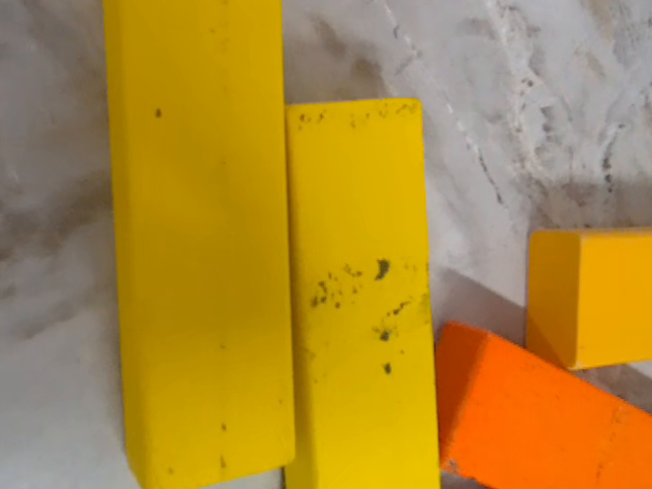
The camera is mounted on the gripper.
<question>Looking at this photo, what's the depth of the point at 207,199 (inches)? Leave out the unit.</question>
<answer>4.7</answer>
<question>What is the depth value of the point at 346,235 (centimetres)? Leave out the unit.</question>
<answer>13.6</answer>
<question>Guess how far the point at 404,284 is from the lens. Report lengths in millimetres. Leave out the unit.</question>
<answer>144</answer>
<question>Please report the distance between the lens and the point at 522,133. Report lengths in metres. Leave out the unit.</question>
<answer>0.177</answer>
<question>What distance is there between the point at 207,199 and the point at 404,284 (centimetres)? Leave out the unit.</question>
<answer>4.6</answer>
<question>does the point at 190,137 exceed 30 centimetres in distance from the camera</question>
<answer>no</answer>
